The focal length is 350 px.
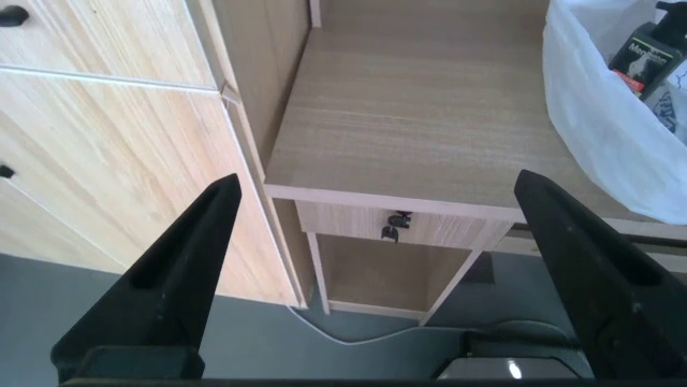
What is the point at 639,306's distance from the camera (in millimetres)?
74

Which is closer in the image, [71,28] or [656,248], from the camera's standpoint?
[71,28]

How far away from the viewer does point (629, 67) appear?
441mm

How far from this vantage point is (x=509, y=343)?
99.7 cm

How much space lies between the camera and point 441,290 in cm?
77.2

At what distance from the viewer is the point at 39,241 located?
34.29 inches

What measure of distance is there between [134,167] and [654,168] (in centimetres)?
59.5

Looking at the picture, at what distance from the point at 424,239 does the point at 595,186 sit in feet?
0.712

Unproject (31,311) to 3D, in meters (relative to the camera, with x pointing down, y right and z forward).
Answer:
(0.317, -0.902, 1.054)

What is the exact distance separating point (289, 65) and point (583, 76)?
0.367 metres

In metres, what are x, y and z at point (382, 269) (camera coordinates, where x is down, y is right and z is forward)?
(0.183, 0.115, 0.978)

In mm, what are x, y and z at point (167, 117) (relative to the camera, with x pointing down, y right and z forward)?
(-91, -186, 387)

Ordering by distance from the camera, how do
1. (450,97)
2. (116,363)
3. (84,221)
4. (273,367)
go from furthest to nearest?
(273,367) > (84,221) > (450,97) > (116,363)

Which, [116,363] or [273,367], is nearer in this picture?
[116,363]

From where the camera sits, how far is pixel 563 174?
1.398 ft

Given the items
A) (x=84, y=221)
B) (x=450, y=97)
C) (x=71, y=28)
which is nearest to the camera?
(x=71, y=28)

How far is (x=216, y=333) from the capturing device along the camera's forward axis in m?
1.013

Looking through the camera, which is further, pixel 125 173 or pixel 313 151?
pixel 125 173

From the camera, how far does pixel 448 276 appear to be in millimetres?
717

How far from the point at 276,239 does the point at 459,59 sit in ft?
1.348

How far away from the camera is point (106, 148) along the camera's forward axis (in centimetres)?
45.6

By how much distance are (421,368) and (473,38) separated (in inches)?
31.93

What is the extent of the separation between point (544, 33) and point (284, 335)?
909 millimetres
